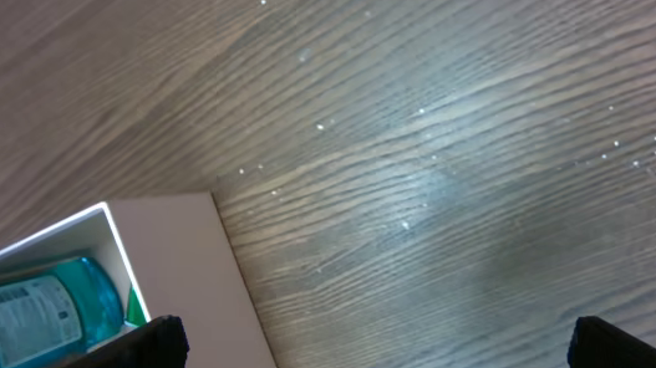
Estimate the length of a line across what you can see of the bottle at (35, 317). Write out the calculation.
Actual size ~ 6.6 cm
Edge pixels: (19, 281), (54, 361)
Size in the image = sqrt((54 - 19)**2 + (361 - 281)**2) = 87 px
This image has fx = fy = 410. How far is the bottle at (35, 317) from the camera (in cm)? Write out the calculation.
Distance from the camera = focal length * actual size / size in the image = 410 * 6.6 / 87 = 31.1 cm
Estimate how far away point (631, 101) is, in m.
0.259
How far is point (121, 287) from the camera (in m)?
0.362
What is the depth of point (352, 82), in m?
0.304
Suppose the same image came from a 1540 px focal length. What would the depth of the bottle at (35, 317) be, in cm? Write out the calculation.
Distance from the camera = focal length * actual size / size in the image = 1540 * 6.6 / 87 = 116.8 cm
